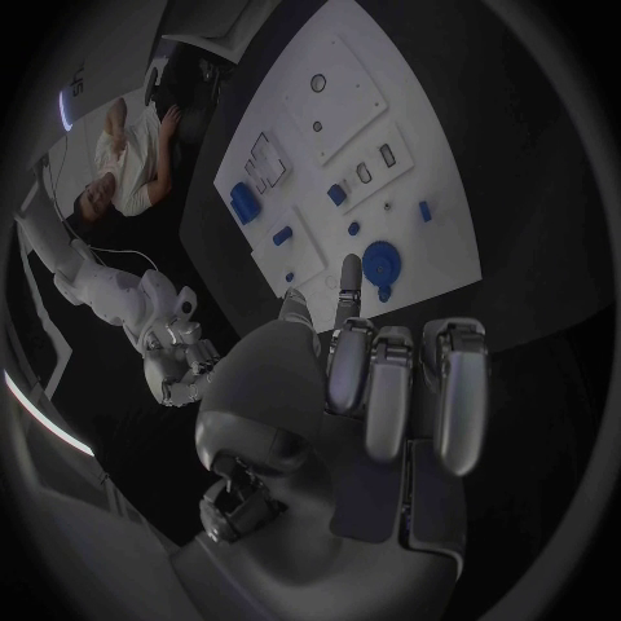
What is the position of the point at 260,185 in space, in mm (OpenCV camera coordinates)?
(-91, -176, 267)

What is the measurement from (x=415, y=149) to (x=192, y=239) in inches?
24.40

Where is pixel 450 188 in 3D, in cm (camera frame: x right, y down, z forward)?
(17.1, -12.4, 15.8)

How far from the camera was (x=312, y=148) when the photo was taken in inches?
8.08

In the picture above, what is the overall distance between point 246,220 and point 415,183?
283mm

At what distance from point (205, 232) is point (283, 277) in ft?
0.967

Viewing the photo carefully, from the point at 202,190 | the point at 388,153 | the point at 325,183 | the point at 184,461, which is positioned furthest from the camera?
the point at 184,461

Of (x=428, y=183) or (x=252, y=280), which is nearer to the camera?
(x=428, y=183)

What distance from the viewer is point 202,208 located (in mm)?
388

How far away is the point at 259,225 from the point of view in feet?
1.076

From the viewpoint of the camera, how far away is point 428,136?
0.463 feet

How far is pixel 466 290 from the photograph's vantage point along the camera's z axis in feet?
0.683

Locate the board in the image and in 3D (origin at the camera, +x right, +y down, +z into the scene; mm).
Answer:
[388,130], at (90, -173, 154)

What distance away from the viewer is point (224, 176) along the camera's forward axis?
30.2 centimetres

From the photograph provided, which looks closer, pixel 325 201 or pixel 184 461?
pixel 325 201

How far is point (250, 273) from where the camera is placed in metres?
0.426

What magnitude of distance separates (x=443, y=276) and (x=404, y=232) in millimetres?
81

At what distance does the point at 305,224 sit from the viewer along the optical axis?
0.919 ft
